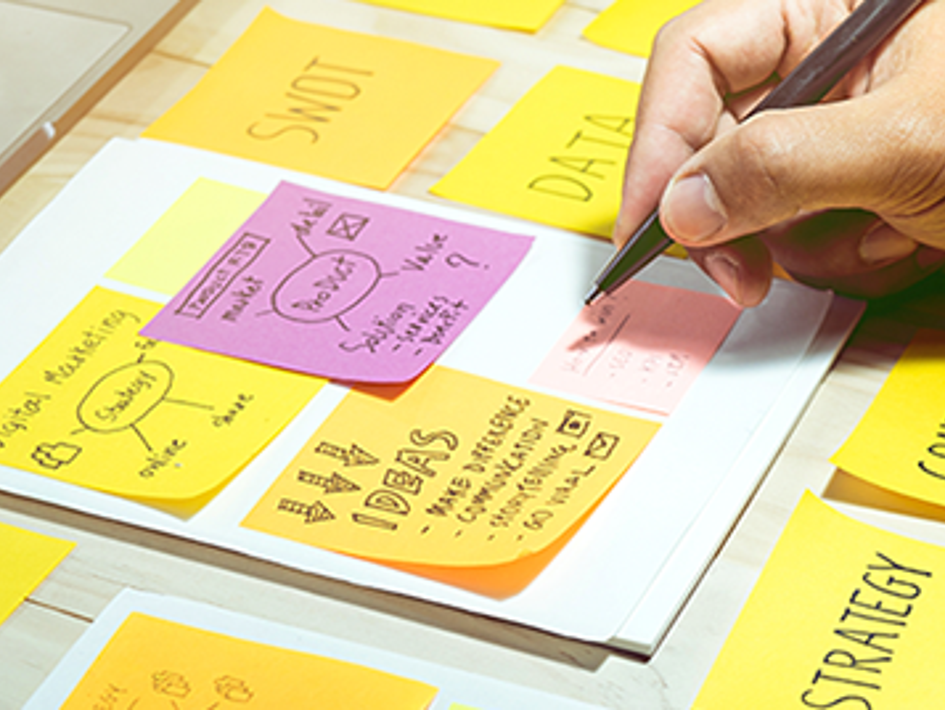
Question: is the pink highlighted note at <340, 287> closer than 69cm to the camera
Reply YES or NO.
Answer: YES

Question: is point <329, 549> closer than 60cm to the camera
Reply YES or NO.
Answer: YES

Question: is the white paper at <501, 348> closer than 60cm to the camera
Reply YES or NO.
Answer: YES

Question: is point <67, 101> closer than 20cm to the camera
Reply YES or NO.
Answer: NO

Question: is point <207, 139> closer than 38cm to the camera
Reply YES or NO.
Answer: NO

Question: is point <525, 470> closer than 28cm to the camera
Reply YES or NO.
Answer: NO

